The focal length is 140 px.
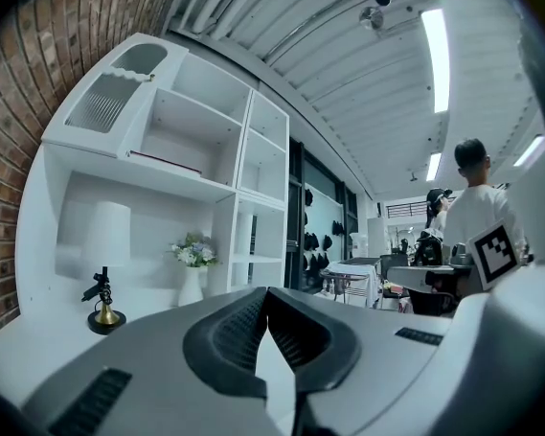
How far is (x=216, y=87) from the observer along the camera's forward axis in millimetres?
619

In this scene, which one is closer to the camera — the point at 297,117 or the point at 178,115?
the point at 178,115

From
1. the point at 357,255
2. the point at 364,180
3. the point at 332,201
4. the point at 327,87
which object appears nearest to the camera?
the point at 327,87

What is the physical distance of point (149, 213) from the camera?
0.54 metres

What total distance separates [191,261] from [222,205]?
263mm

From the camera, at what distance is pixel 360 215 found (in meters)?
3.49

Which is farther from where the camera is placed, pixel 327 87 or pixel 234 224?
pixel 327 87

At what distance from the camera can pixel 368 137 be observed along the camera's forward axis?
6.781 feet

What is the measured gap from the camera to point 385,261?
2000 millimetres

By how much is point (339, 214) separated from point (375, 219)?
1.14 meters

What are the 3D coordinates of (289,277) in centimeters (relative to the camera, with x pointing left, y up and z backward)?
(-21.8, -74.0, -173.4)

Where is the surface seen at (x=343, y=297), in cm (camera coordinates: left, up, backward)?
(-105.0, -117.0, -188.6)

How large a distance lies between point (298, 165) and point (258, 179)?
1262mm

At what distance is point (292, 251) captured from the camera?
1682 mm

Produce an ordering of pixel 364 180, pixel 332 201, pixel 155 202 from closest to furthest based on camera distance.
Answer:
pixel 155 202
pixel 332 201
pixel 364 180

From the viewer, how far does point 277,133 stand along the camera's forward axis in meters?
0.86

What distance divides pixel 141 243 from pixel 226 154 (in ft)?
1.90

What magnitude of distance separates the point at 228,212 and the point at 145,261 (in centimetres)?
46.4

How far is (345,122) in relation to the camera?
1859mm

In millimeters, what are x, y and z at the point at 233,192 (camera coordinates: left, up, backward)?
(150, 99, -537)

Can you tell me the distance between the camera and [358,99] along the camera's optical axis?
4.693ft

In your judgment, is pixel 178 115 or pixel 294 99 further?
pixel 294 99

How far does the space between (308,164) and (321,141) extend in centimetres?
43.6
